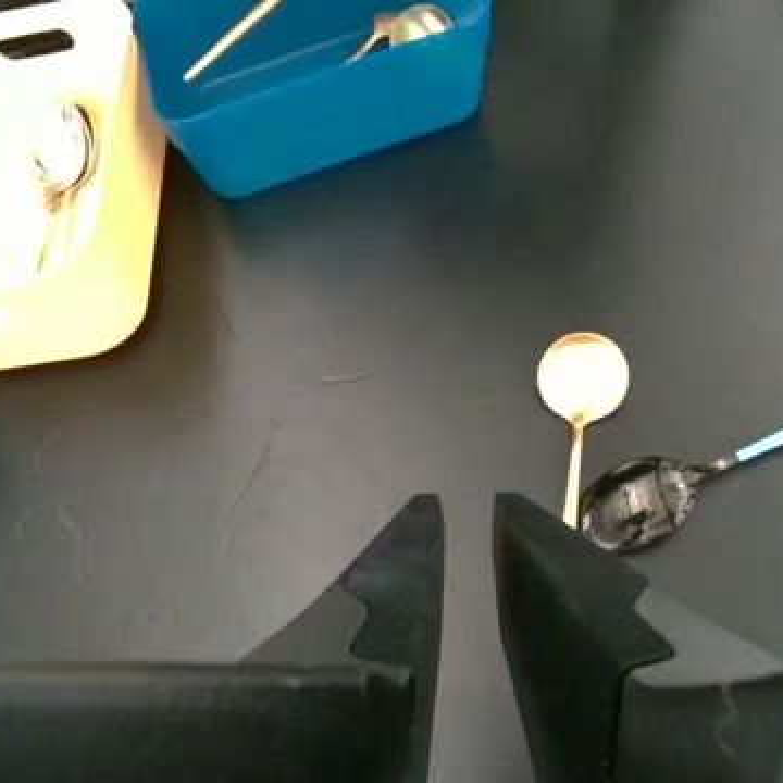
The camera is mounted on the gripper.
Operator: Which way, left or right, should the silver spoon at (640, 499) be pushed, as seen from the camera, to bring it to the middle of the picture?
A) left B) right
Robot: A)
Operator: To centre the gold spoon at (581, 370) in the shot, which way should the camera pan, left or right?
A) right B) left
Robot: A)
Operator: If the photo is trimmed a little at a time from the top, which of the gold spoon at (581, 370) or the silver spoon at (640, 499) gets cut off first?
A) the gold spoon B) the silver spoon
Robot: A)
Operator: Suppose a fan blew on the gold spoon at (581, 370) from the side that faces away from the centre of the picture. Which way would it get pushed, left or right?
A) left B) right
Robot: A)
